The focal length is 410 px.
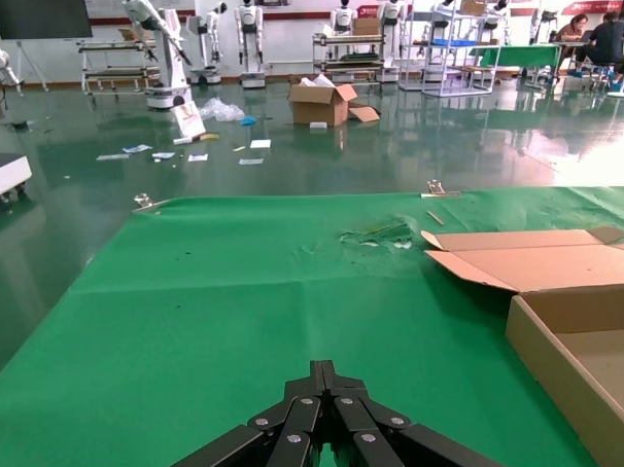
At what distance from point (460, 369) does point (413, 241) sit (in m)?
0.272

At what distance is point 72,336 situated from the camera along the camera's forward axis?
46.0cm

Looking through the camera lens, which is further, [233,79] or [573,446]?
[233,79]

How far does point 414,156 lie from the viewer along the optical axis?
3196mm

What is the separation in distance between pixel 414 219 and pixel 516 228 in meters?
0.172

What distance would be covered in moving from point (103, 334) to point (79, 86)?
597.9 cm

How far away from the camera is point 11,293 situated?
1.686m

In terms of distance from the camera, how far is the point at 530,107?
4.336 meters

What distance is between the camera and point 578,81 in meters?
4.936

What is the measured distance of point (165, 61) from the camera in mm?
4496

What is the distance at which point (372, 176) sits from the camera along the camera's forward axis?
2.865m

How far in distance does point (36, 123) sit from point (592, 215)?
483.3 centimetres

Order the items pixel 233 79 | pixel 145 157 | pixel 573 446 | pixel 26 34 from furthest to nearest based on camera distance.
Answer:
1. pixel 233 79
2. pixel 26 34
3. pixel 145 157
4. pixel 573 446

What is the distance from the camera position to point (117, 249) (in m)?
0.643

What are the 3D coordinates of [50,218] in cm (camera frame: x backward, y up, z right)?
(-229.8, 8.7, -151.0)

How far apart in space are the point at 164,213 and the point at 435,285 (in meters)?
0.508

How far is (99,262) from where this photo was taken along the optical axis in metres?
0.607

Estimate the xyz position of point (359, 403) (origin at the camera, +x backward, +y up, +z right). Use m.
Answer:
(-0.138, -0.058, 0.016)

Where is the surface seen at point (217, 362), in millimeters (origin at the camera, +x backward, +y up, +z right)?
(-422, -135, -98)

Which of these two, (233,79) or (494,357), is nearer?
(494,357)

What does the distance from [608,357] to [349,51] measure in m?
5.191

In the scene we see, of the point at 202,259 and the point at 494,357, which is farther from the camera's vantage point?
the point at 202,259

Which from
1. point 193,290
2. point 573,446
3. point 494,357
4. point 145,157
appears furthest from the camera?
point 145,157
